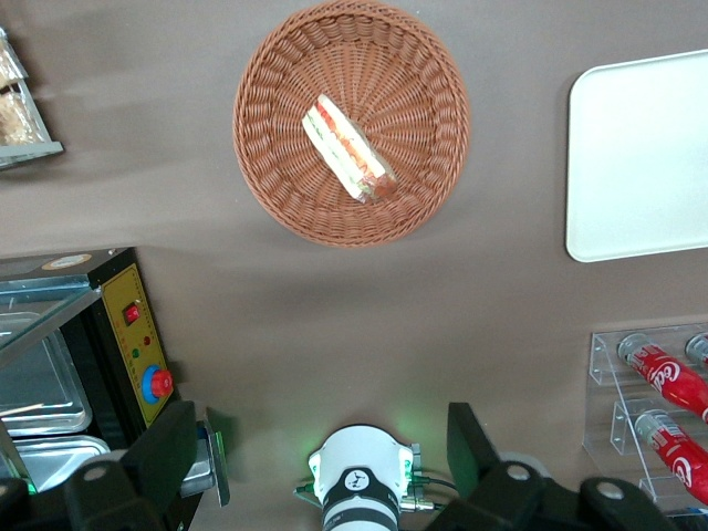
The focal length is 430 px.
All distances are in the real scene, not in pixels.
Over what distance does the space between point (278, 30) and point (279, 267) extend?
1.042 ft

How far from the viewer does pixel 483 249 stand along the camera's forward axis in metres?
0.638

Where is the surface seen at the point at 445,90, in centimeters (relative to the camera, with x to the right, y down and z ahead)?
(10.8, -22.2, 52.4)

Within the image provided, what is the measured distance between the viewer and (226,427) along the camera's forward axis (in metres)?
0.765

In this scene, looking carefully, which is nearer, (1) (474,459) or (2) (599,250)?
(1) (474,459)

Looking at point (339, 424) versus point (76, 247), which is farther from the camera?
point (339, 424)

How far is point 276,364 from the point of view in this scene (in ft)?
2.348

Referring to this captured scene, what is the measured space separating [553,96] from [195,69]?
1.549 ft

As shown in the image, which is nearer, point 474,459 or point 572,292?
point 474,459

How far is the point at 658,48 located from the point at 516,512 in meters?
0.658

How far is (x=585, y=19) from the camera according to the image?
52.9 cm

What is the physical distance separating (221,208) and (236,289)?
12.8 centimetres

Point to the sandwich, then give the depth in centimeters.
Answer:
(349, 149), 50.1 centimeters

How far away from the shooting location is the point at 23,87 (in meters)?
0.551

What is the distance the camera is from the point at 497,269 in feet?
2.128

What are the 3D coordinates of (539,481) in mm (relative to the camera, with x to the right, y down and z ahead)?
(43, 50, 101)

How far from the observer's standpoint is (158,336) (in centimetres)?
70.0

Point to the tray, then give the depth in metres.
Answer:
(635,166), 0.587 metres

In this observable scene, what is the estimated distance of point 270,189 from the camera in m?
0.578

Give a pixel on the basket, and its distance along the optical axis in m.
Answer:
[278, 166], 0.591 m
